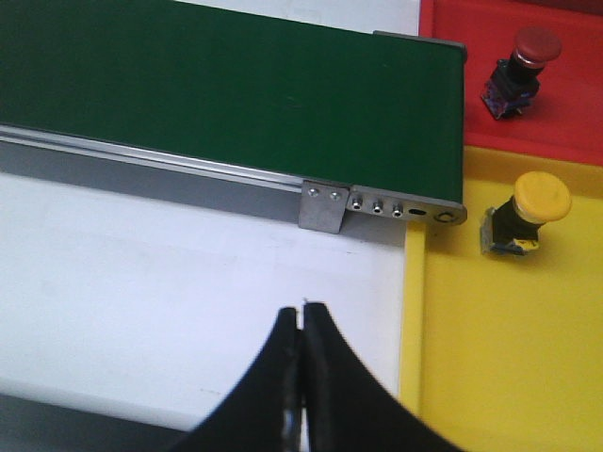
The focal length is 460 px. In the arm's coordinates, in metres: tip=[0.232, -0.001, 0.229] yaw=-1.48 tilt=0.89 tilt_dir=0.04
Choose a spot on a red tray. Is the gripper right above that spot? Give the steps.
Red tray: at (560, 127)
Where the gripper would land: (290, 432)
Error right in the image ≈ 0.252 m
Error up in the image ≈ 0.258 m
Image right, in the arm's axes = (cos(yaw), sin(yaw)) = (cos(-1.48), sin(-1.48)) = (0.091, -0.996)
Image up, in the arm's axes = (-sin(yaw), cos(yaw)) = (0.996, 0.091)
Move = error right * image right + error up * image up = 0.252 * (0.091, -0.996) + 0.258 * (0.996, 0.091) = (0.280, -0.228) m
Target = tip + move = (0.232, -0.001) + (0.280, -0.228) = (0.512, -0.229) m
Length of the move = sqrt(0.280^2 + (-0.228)^2) = 0.361 m
Lined up (within 0.02 m)? 0.361 >= 0.02, so no
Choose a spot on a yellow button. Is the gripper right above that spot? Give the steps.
Yellow button: at (543, 198)
Where the gripper would land: (290, 432)
Error right in the image ≈ 0.168 m
Error up in the image ≈ 0.135 m
Image right, in the arm's axes = (cos(yaw), sin(yaw)) = (cos(-1.48), sin(-1.48)) = (0.091, -0.996)
Image up, in the arm's axes = (-sin(yaw), cos(yaw)) = (0.996, 0.091)
Move = error right * image right + error up * image up = 0.168 * (0.091, -0.996) + 0.135 * (0.996, 0.091) = (0.150, -0.155) m
Target = tip + move = (0.232, -0.001) + (0.150, -0.155) = (0.382, -0.156) m
Length of the move = sqrt(0.150^2 + (-0.155)^2) = 0.216 m
Lined up (within 0.02 m)? 0.216 >= 0.02, so no
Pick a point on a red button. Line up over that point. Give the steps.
Red button: at (537, 42)
Where the gripper would land: (290, 432)
Error right in the image ≈ 0.198 m
Error up in the image ≈ 0.279 m
Image right, in the arm's axes = (cos(yaw), sin(yaw)) = (cos(-1.48), sin(-1.48)) = (0.091, -0.996)
Image up, in the arm's axes = (-sin(yaw), cos(yaw)) = (0.996, 0.091)
Move = error right * image right + error up * image up = 0.198 * (0.091, -0.996) + 0.279 * (0.996, 0.091) = (0.296, -0.172) m
Target = tip + move = (0.232, -0.001) + (0.296, -0.172) = (0.528, -0.173) m
Length of the move = sqrt(0.296^2 + (-0.172)^2) = 0.342 m
Lined up before moving (within 0.02 m)? 0.342 >= 0.02, so no
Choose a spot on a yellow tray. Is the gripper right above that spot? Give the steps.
Yellow tray: at (501, 372)
Where the gripper would land: (290, 432)
Error right in the image ≈ 0.149 m
Error up in the image ≈ 0.038 m
Image right, in the arm's axes = (cos(yaw), sin(yaw)) = (cos(-1.48), sin(-1.48)) = (0.091, -0.996)
Image up, in the arm's axes = (-sin(yaw), cos(yaw)) = (0.996, 0.091)
Move = error right * image right + error up * image up = 0.149 * (0.091, -0.996) + 0.038 * (0.996, 0.091) = (0.051, -0.145) m
Target = tip + move = (0.232, -0.001) + (0.051, -0.145) = (0.283, -0.146) m
Length of the move = sqrt(0.051^2 + (-0.145)^2) = 0.154 m
Lined up (within 0.02 m)? 0.154 >= 0.02, so no
